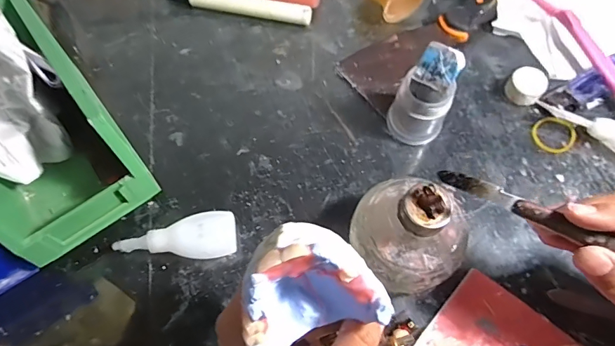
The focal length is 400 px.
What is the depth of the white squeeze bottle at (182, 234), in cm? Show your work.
Opposite edges: (111, 245), (237, 244)
Actual size ≈ 9.3 cm
Size in pixels = √((237 − 111)² + (245 − 244)²) = 126 px
Distance from the camera = focal length × actual size / size in pixels = 400 × 9.3 / 126 = 29.5 cm
